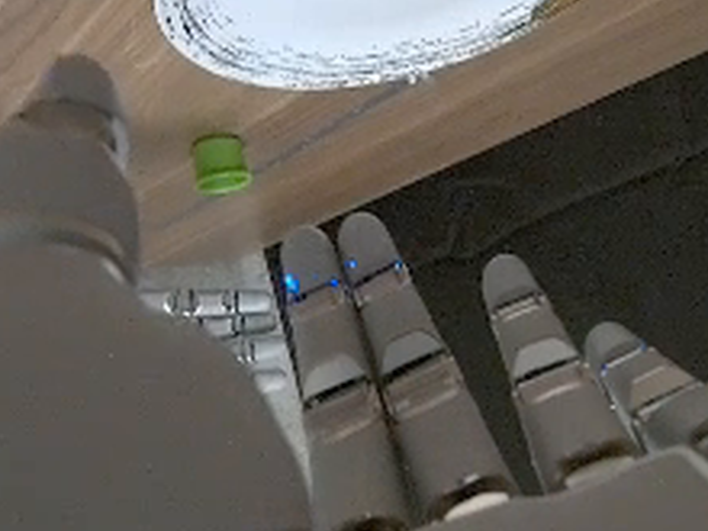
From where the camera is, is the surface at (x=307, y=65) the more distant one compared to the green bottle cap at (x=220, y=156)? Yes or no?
no

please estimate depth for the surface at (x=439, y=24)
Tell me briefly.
Close to 477 mm.

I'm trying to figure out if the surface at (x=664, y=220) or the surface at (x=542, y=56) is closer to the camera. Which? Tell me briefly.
Closer: the surface at (x=542, y=56)

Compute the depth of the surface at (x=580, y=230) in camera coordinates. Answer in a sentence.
It's about 760 mm away.

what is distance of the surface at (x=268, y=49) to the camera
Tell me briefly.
Roughly 456 mm.

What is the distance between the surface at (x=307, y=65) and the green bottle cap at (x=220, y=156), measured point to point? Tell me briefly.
~142 mm

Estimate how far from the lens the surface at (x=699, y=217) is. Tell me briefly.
667 mm from the camera.

